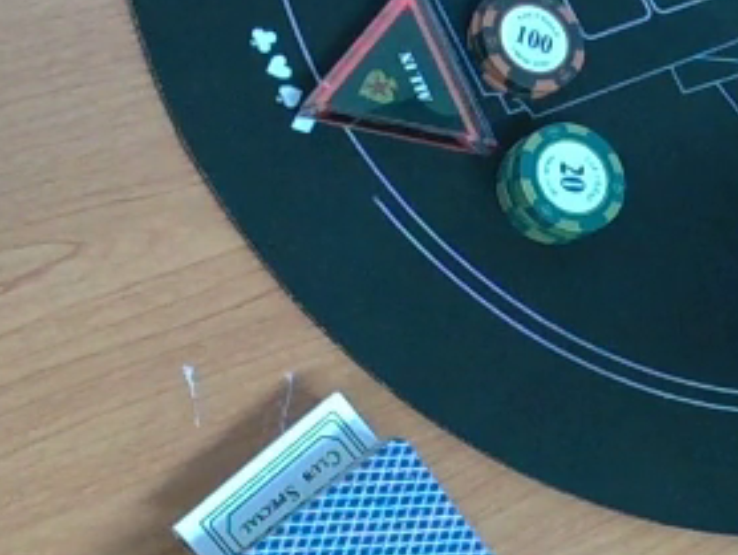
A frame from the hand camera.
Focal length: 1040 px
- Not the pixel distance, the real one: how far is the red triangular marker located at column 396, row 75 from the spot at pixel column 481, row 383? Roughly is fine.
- 4 inches
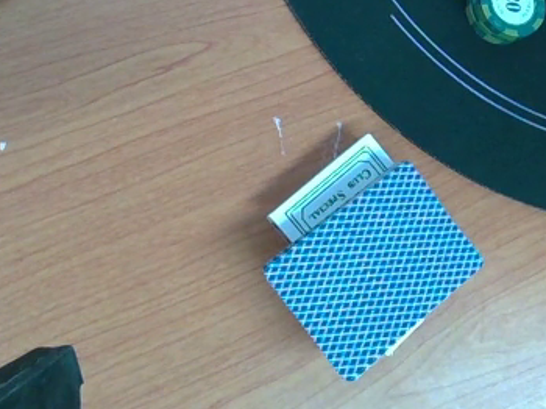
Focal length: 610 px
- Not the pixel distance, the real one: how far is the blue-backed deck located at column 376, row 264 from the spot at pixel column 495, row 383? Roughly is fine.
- 4 inches
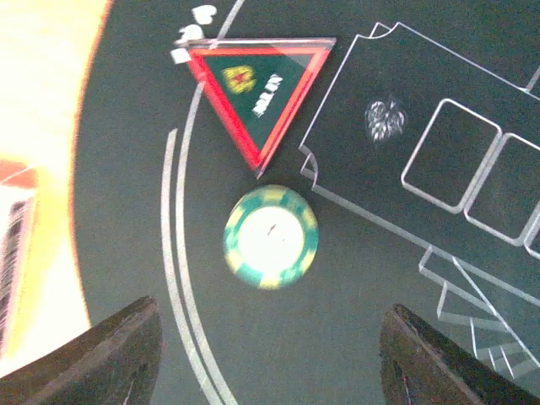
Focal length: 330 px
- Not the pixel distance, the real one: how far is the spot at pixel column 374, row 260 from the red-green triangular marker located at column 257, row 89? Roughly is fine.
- 4 inches
